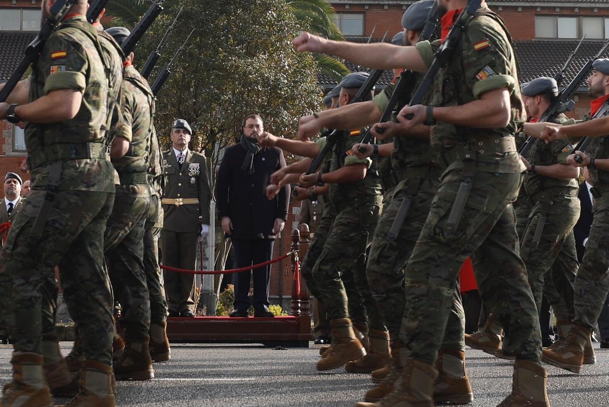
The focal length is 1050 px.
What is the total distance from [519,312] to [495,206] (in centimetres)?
54

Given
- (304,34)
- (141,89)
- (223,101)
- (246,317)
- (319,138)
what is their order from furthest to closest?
(223,101) → (246,317) → (319,138) → (141,89) → (304,34)

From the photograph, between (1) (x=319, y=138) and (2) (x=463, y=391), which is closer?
(2) (x=463, y=391)

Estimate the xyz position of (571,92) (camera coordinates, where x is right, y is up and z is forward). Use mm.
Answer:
(2441, 1020, 9727)

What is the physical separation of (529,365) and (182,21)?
2101 cm

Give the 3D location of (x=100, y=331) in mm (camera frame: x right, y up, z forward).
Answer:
(-1007, -632, 5169)

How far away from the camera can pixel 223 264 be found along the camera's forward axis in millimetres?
23592

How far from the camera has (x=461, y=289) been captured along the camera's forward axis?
12.8m

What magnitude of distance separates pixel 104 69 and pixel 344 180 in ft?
9.40

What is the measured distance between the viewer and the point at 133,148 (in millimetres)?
6872

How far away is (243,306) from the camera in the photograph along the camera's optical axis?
12220 millimetres

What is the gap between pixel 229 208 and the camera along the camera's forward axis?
1235 centimetres

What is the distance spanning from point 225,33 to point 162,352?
16582 mm

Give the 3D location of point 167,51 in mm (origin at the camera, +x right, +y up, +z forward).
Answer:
(-3198, 3558, 24384)

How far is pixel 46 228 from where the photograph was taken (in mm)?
4939

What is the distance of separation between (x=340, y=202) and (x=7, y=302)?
356cm

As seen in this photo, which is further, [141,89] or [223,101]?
[223,101]

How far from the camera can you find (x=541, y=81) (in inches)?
369

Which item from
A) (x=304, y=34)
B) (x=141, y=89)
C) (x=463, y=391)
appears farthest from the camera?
(x=141, y=89)

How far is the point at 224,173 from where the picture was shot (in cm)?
1243

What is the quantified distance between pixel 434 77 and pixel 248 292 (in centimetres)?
730

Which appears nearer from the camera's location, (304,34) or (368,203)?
(304,34)

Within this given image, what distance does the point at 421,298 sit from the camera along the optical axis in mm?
5000
